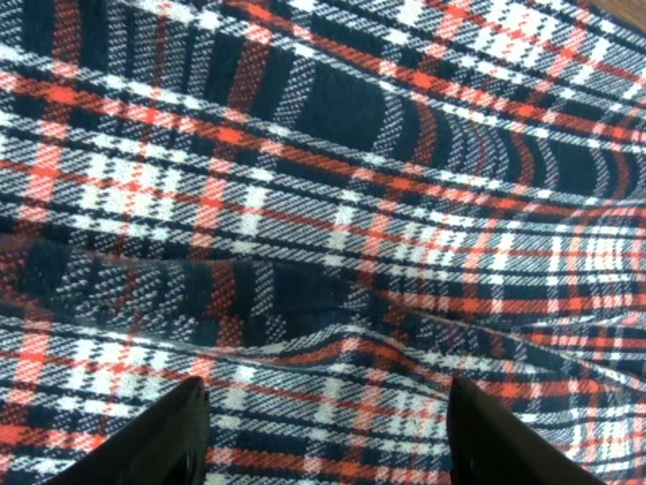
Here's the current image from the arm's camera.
Query: What distance is there between pixel [250, 108] and pixel [214, 240]?
[a] 0.07 meters [b] 0.28 meters [c] 0.14 meters [d] 0.04 meters
Result: [d]
Query: What distance is there between pixel [491, 49] and pixel [369, 231]?
[a] 0.11 meters [b] 0.06 meters
Result: [b]
Query: What distance is there between pixel [300, 190] and pixel [378, 263]?
[a] 0.03 meters [b] 0.06 meters [c] 0.02 meters
Result: [a]
Query: Which one is closer to the lens, pixel [369, 231] or pixel [0, 233], in this image?
[a] pixel [369, 231] [b] pixel [0, 233]
Result: [b]
Query: Estimate the camera's range to pixel [214, 240].
[a] 0.12 meters [b] 0.33 meters [c] 0.20 meters
Result: [a]
Query: does pixel [250, 108] sit closer to the lens than pixel [378, 263] does
[a] No [b] Yes
Result: [b]
